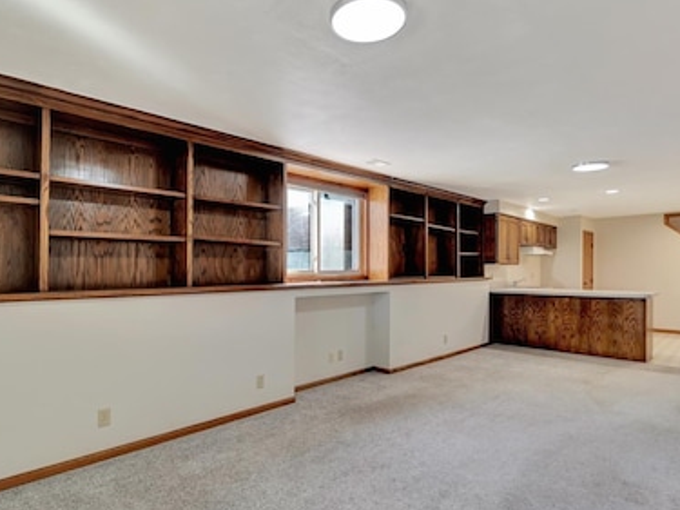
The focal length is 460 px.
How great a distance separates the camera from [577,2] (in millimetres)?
1867

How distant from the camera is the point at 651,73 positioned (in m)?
2.55

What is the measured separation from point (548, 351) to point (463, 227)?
7.16 feet

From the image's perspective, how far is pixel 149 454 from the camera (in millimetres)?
2952

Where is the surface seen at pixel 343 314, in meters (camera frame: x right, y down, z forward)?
(0.03, 0.68, 5.16)

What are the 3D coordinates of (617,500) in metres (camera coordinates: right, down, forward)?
(1.45, 1.29, 2.46)

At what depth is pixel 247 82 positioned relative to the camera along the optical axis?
103 inches

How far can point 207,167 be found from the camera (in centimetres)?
392

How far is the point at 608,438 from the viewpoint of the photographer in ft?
11.1

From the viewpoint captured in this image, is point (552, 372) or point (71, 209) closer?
point (71, 209)

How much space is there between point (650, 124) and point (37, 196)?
418 cm

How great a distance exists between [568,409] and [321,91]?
11.0 feet

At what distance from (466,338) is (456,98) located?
455cm

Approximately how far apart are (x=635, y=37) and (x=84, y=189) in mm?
3273

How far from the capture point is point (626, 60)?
2399 millimetres

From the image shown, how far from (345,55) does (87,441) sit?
8.98 feet

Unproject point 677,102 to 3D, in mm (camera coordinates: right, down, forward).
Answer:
(2087, -941, 2989)

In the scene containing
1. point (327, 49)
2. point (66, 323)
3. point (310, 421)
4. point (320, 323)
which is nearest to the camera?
point (327, 49)

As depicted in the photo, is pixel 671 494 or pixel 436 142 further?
pixel 436 142

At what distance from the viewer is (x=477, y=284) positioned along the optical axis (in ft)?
23.0

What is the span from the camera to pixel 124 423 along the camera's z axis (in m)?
2.98

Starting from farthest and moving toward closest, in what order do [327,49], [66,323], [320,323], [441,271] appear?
1. [441,271]
2. [320,323]
3. [66,323]
4. [327,49]

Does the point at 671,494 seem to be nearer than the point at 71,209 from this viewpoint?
Yes
